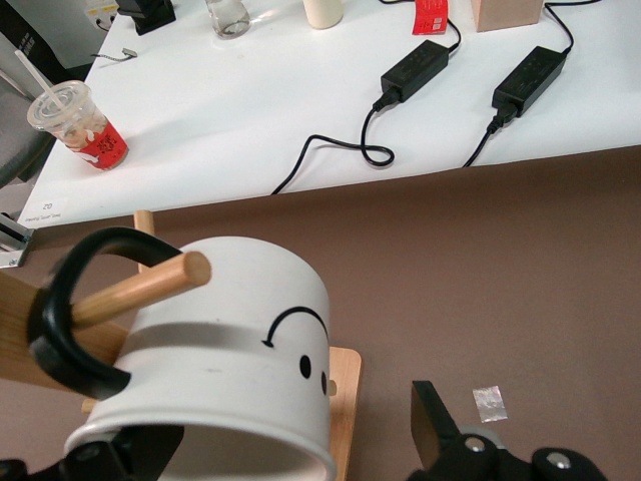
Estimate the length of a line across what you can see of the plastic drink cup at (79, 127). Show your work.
Actual size ≈ 8.1 cm
Edge pixels: (67, 147), (95, 104)
Size in pixels = √((95 − 67)² + (147 − 104)²) = 51 px
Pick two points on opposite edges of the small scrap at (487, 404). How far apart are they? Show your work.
Actual size ≈ 2.5 cm
Edge pixels: (477, 407), (503, 400)
Size in pixels = √((503 − 477)² + (407 − 400)²) = 27 px
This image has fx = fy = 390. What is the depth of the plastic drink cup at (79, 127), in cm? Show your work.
Distance = focal length × actual size / size in pixels = 390 × 8.1 / 51 = 61.9 cm
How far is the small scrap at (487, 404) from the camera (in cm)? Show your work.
Distance = focal length × actual size / size in pixels = 390 × 2.5 / 27 = 36.1 cm
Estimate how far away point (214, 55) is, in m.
0.766
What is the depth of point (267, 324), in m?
0.145
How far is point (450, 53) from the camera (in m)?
0.628
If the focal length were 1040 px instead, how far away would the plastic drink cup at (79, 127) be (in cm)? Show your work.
Distance = focal length × actual size / size in pixels = 1040 × 8.1 / 51 = 165.2 cm
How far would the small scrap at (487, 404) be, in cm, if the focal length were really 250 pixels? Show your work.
Distance = focal length × actual size / size in pixels = 250 × 2.5 / 27 = 23.1 cm
